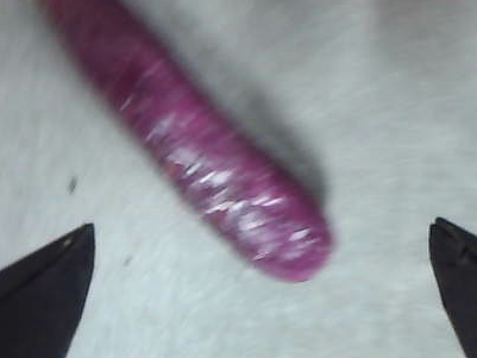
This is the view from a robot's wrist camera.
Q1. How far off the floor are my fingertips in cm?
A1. 10 cm

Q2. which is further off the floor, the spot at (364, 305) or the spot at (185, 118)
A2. the spot at (185, 118)

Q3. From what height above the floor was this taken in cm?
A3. 22 cm

